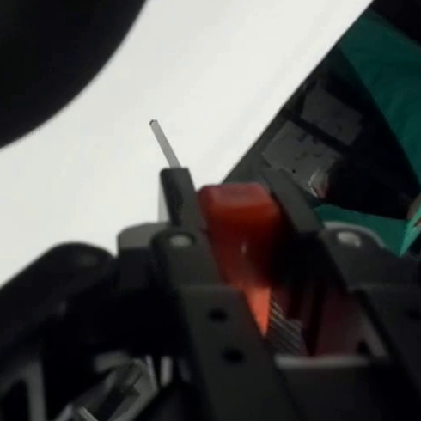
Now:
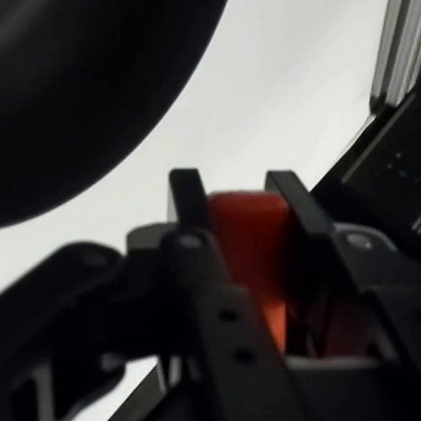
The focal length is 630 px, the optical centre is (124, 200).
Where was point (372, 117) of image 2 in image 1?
out of view
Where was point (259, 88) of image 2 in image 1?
out of view
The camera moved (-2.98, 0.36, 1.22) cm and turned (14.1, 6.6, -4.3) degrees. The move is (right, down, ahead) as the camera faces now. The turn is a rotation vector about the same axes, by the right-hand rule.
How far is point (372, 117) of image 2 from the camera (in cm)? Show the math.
Match in image 1: out of view, so can't triangulate
Estimated depth ≈ 70.2 cm
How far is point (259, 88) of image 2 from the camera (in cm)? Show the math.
Match in image 1: out of view, so can't triangulate
Estimated depth ≈ 46.8 cm
